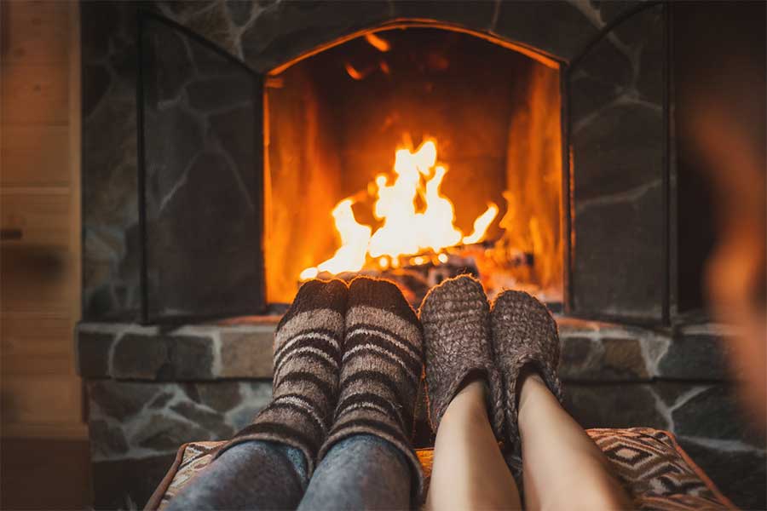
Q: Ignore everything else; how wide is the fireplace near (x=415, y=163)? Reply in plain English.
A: The real-world width of the fireplace near (x=415, y=163) is close to 60.2 centimetres.
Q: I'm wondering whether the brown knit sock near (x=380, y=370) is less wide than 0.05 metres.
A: No
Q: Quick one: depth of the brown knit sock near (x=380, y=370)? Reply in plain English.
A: Relative to the camera, the brown knit sock near (x=380, y=370) sits at a depth of 129.1 centimetres.
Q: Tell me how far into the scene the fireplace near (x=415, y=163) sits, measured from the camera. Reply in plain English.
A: Measured from the camera, the fireplace near (x=415, y=163) is 200.7 centimetres away.
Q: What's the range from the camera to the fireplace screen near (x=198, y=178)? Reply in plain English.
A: The distance between the lens and the fireplace screen near (x=198, y=178) is 170.4 centimetres.
